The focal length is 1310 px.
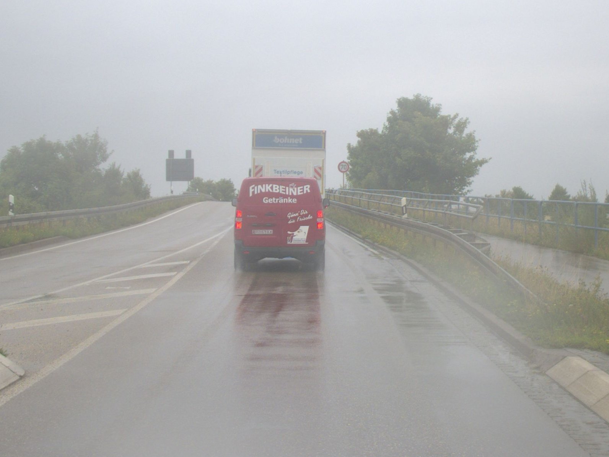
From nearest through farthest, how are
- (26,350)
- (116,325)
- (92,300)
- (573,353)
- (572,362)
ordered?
1. (572,362)
2. (573,353)
3. (26,350)
4. (116,325)
5. (92,300)

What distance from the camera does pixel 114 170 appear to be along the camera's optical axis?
78786 millimetres

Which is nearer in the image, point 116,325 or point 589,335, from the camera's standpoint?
point 589,335

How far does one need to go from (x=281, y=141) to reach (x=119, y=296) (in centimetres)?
2411

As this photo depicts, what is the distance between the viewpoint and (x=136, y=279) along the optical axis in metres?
24.5

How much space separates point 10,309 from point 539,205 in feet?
73.7

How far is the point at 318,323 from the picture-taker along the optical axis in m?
25.7

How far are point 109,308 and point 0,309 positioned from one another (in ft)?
4.98

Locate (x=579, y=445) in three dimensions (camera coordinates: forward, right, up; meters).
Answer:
(8.40, 1.77, -1.38)

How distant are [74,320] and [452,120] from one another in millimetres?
59259

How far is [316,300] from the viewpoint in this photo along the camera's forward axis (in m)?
25.6

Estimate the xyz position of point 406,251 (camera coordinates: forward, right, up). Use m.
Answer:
(33.76, 2.64, -0.58)

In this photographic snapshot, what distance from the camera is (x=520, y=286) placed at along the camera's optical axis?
1934cm

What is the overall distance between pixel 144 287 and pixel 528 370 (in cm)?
1142

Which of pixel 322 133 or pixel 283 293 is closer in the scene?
pixel 283 293

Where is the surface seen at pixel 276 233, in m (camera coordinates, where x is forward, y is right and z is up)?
(25.73, -0.55, -0.10)

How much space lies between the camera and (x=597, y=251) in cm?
3076

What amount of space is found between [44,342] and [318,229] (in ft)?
38.3

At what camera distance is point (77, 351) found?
13476mm

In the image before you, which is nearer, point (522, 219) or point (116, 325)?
point (116, 325)

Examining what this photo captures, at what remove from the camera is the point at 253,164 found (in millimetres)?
44752

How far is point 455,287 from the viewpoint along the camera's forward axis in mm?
22022

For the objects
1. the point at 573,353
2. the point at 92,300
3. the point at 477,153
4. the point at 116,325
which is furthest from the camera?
the point at 477,153
